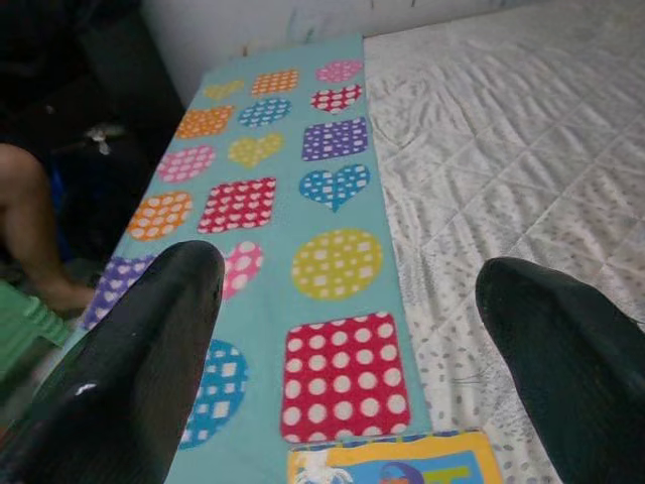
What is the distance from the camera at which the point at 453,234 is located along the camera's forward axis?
1.912 feet

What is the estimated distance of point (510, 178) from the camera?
642 mm

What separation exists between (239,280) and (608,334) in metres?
0.569

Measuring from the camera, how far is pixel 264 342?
0.518m

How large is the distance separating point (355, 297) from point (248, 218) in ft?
0.880

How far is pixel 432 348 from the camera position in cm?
46.4

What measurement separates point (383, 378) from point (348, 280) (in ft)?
0.500

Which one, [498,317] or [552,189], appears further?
[552,189]

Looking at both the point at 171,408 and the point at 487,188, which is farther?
the point at 487,188

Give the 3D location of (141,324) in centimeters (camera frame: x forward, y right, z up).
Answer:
(6.6, -3.0, -1.3)

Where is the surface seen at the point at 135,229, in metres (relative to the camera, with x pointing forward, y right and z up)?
(0.747, -0.346, 0.023)

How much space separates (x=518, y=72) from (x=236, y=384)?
2.837 feet

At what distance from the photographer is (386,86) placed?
3.194ft

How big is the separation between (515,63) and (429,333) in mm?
750

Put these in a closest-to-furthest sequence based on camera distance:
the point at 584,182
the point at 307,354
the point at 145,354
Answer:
the point at 145,354 < the point at 307,354 < the point at 584,182

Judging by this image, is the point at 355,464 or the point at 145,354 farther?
the point at 355,464

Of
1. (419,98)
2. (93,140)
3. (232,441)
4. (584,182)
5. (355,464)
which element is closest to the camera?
(355,464)

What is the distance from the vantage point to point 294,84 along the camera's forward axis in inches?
42.05

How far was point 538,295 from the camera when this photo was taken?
0.265 ft

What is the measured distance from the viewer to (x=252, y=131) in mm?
931

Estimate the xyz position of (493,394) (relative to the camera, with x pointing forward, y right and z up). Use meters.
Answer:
(0.414, 0.172, -0.155)

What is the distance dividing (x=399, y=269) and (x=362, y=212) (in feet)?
0.458

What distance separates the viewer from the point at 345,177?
73.9 cm
